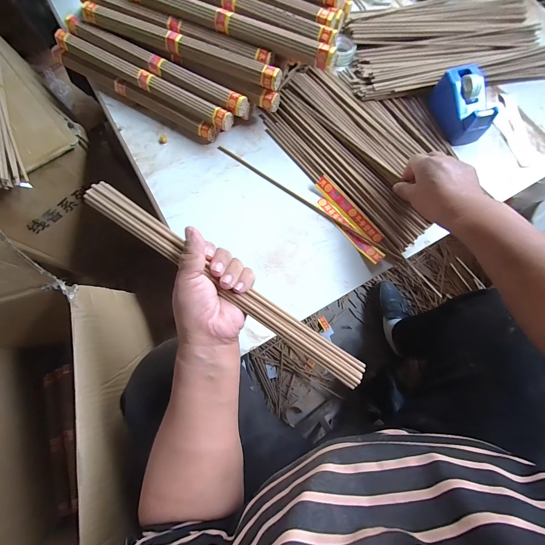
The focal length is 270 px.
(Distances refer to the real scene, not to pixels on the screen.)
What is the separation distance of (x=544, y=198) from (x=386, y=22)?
0.629 m

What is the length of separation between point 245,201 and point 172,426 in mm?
298

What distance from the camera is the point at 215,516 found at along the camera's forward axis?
0.804 feet

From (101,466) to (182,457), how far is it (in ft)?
0.632

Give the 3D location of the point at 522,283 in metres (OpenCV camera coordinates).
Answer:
(0.234, 0.010, 0.257)

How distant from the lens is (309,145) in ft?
1.406

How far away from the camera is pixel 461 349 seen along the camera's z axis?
1.394ft

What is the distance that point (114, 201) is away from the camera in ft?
0.886

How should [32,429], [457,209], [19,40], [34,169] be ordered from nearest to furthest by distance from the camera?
[457,209] < [34,169] < [32,429] < [19,40]

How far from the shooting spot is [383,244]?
1.263 ft

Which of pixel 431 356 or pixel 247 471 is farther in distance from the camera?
pixel 431 356

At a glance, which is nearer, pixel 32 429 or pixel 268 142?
pixel 268 142

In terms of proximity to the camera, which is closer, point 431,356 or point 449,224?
point 449,224

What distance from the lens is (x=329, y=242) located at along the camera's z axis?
1.278ft

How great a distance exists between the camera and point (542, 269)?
0.813 feet

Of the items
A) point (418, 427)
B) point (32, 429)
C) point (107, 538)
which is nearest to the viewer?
point (107, 538)

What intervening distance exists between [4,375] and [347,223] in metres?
0.734

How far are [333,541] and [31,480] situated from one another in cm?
71.6

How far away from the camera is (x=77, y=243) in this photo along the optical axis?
668 millimetres

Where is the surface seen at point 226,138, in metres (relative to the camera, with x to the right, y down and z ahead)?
(-0.074, -0.211, 0.435)

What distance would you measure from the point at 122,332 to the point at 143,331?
0.144ft

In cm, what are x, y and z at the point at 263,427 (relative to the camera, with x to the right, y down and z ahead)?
(-1.2, 20.2, 35.5)

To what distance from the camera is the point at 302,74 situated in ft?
1.496
